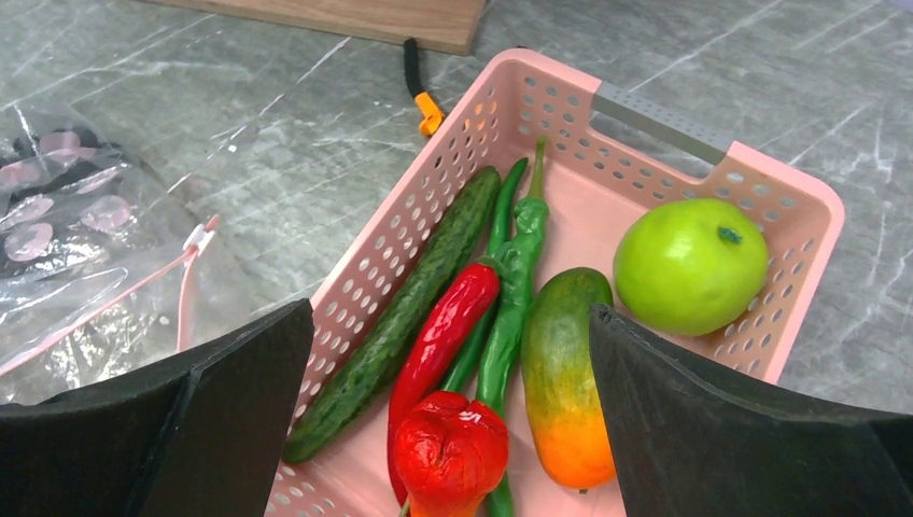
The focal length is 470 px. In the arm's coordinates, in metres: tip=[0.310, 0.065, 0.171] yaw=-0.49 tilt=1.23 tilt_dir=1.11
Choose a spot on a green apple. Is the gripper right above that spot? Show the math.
Green apple: pixel (692, 257)
Spot straight below the gripper: (471, 370)
Gap right in the image ≈ 0.118 m
Gap up in the image ≈ 0.051 m
Image right, in the arm's axes = (cos(yaw), sin(yaw)) = (cos(-0.49), sin(-0.49)) = (0.882, -0.471)
Image up, in the arm's axes = (-sin(yaw), cos(yaw)) = (0.471, 0.882)
Move = gap right × image right + gap up × image up = 0.118 × (0.882, -0.471) + 0.051 × (0.471, 0.882) = (0.128, -0.011) m
Goal = tip + move = (0.310, 0.065) + (0.128, -0.011) = (0.438, 0.054) m
Length of the move = √(0.128² + (-0.011)²) = 0.128 m
Lined up (within 0.02 m)? 0.128 ≥ 0.02, so no
